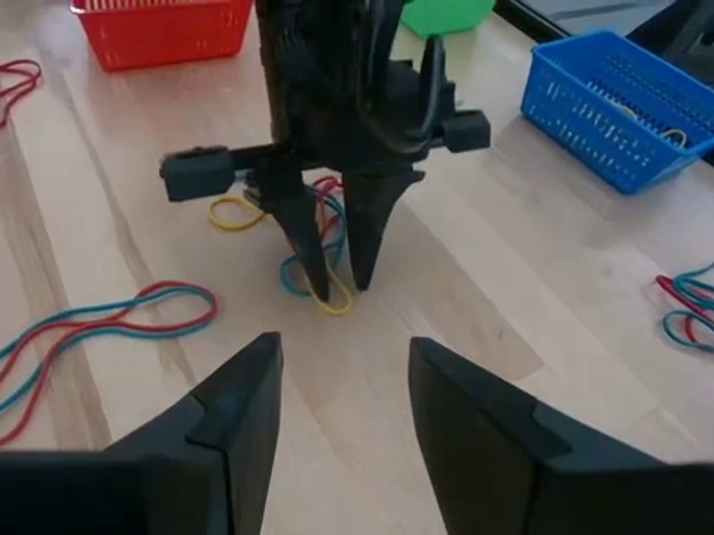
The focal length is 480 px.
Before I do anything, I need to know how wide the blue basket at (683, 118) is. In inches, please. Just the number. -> 5.7
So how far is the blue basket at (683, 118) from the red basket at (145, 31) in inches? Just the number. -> 18.3
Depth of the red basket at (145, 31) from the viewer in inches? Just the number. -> 15.4
